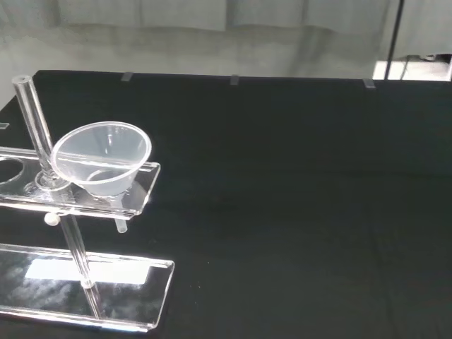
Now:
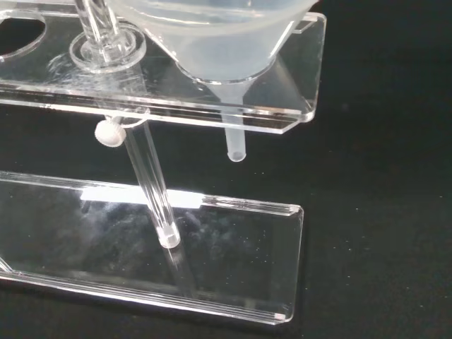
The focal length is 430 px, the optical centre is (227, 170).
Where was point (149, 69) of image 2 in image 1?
[72, 190]
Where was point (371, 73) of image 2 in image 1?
[233, 176]
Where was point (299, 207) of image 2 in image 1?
[172, 262]
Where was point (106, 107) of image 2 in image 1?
[51, 207]
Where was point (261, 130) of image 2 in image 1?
[120, 218]
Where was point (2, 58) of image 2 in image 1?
[2, 184]
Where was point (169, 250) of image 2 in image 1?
[86, 289]
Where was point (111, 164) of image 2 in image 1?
[54, 236]
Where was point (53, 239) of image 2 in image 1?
[12, 284]
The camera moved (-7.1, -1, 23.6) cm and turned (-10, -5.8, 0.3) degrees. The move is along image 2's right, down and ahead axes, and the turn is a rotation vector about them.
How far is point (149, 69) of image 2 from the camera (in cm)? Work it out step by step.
Match in image 1: (72, 190)
Lens distortion: small
Corrected for the turn = (72, 190) rotated by (10, 5.8, -0.3) degrees = (119, 116)
Parallax in y = 116 - 69 = 47 px
Pixels from centre = 116 - 170 = -54 px
Depth = (focal length * move down - pixels from centre * move ahead) / parallax = (430 * (-1) - (-54) * 23.6) / 47 = (-430 - (-1274.4)) / 47 = 844.4 / 47 = 18.0 cm
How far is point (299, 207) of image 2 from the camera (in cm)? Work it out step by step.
Match in image 1: (172, 262)
Lens distortion: small
Corrected for the turn = (172, 262) rotated by (10, 5.8, -0.3) degrees = (217, 185)
Parallax in x = 217 - 299 = -82 px
Pixels from centre = 217 - 227 = -10 px
Depth = (focal length * move right - pixels from centre * move ahead) / parallax = (430 * (-7.1) - (-10) * 23.6) / (-82) = (-3053 - (-236)) / (-82) = -2817 / (-82) = 34.4 cm
